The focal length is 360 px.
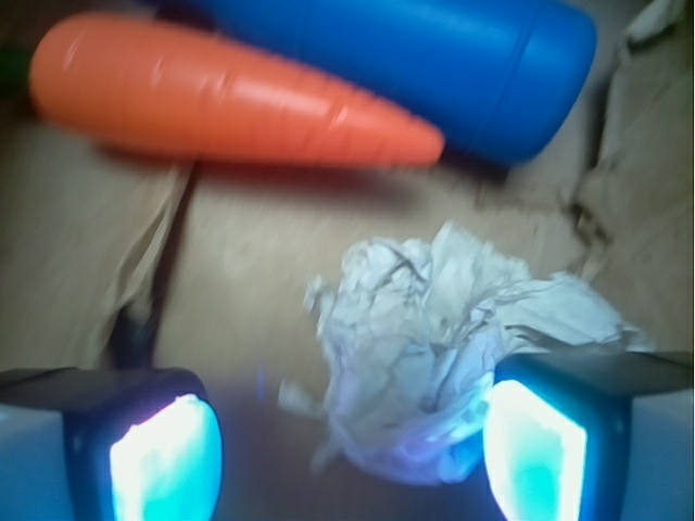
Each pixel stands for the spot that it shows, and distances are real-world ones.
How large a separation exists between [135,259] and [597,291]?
0.12 metres

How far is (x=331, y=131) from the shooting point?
0.223ft

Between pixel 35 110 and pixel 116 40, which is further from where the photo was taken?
pixel 35 110

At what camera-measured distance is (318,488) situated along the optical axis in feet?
0.29

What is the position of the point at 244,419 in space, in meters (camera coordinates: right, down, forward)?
(-0.022, 0.039, 0.091)

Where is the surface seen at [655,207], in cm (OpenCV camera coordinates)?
(8.0, -1.4, 8.1)

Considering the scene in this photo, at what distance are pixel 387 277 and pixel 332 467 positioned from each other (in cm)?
4.9

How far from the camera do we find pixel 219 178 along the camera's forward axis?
95mm

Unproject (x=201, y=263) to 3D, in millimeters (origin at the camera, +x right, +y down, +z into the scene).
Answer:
(-34, -1, 94)

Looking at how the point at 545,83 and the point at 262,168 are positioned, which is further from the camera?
the point at 262,168

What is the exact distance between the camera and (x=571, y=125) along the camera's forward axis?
0.283ft

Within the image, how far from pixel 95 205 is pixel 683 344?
158 mm

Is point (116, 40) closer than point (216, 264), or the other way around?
point (116, 40)

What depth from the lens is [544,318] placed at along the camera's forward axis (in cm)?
8.0

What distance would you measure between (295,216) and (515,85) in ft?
0.18

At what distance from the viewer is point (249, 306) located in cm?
9.2

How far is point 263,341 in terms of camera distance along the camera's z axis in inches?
3.60

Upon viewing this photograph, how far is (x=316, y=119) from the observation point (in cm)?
6.8

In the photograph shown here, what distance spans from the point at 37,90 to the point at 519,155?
10.6cm

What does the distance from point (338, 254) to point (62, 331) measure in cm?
8.1

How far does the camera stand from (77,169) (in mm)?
98
